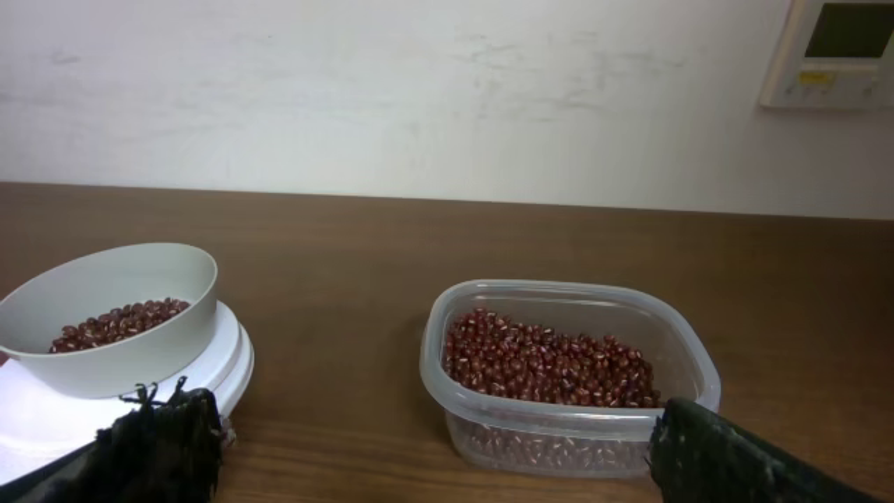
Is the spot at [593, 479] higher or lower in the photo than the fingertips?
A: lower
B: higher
A
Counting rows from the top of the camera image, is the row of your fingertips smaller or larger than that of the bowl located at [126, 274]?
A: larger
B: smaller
A
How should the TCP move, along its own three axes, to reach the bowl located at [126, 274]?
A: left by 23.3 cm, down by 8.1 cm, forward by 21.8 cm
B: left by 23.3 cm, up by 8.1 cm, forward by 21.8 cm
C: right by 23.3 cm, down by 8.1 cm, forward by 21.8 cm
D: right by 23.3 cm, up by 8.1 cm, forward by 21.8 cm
A
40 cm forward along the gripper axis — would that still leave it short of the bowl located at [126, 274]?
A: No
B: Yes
A
